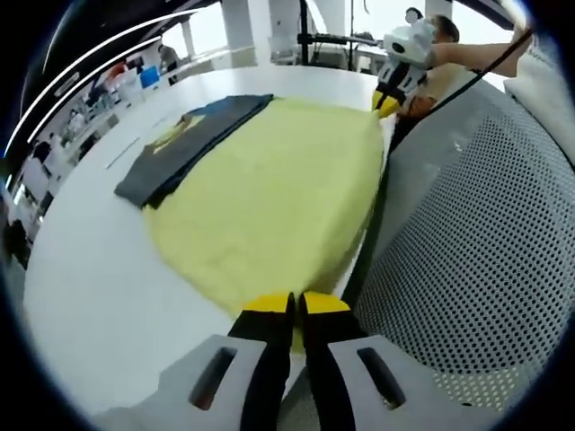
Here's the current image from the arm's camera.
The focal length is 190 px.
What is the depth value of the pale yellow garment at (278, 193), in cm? 18.9 centimetres
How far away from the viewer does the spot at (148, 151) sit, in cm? 28.6 centimetres
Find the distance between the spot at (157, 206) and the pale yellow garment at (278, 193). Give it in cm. 16.0 centimetres
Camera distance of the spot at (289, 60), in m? 2.531 metres
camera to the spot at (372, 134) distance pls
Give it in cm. 23.9 centimetres
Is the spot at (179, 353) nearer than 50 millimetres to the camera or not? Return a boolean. False
